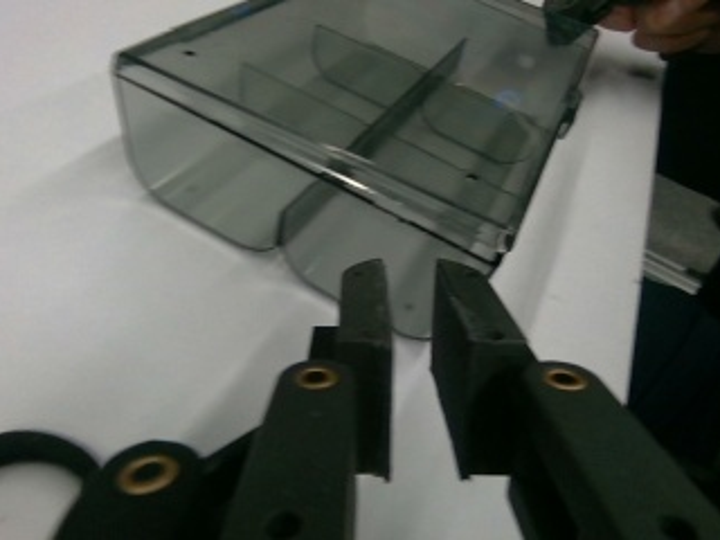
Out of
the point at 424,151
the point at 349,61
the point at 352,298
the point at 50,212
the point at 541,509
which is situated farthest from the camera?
the point at 349,61

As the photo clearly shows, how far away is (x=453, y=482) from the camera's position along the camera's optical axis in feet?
0.44

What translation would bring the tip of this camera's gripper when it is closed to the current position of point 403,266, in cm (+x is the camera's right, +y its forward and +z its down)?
(0.1, 2.8, -0.8)

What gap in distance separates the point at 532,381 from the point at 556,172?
0.21 meters

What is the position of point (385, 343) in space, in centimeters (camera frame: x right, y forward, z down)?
(0.4, 7.7, 1.2)

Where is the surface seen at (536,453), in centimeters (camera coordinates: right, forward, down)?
(2.4, 6.5, 2.5)

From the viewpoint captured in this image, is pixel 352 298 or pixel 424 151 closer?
pixel 352 298

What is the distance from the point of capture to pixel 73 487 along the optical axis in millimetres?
111

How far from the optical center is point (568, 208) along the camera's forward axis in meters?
0.23

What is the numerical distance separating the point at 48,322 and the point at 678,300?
383 mm

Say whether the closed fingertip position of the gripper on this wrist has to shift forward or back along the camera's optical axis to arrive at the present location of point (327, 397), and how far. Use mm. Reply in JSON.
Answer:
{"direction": "back", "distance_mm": 47}

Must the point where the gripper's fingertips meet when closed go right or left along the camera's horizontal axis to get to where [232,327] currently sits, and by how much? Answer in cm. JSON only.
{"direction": "left", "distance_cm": 5.0}

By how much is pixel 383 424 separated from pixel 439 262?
0.04 meters

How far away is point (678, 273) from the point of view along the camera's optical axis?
1.27 meters

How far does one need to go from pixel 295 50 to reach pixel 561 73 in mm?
135

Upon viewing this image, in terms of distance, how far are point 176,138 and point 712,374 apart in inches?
13.39

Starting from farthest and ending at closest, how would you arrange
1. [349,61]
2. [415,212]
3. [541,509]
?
[349,61] > [415,212] > [541,509]

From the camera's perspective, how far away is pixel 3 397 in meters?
0.12

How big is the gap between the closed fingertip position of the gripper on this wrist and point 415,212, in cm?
2.8

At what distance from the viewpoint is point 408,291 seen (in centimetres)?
14.6

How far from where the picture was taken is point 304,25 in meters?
0.23

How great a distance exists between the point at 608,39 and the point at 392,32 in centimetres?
23.5

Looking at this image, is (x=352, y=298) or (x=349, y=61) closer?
(x=352, y=298)

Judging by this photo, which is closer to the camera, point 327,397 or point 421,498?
point 327,397

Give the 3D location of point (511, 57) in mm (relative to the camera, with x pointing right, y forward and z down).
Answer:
(81, 257, -113)

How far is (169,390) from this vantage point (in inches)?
5.26

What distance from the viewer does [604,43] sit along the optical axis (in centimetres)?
39.7
